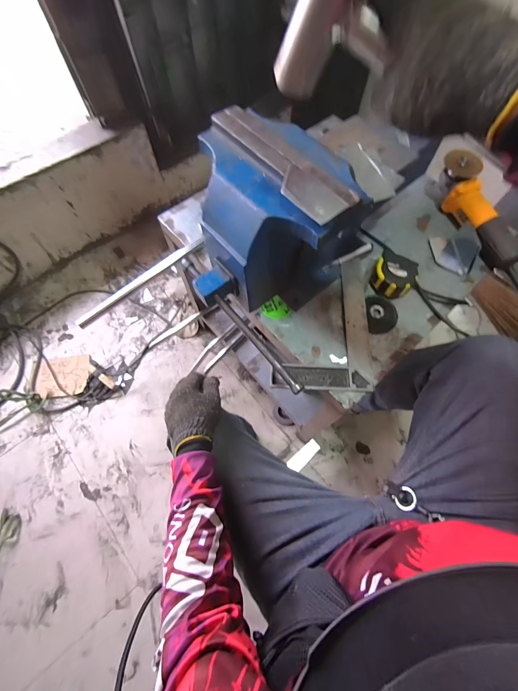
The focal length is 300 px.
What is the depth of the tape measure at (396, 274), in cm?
61.3
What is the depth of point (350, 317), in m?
0.581
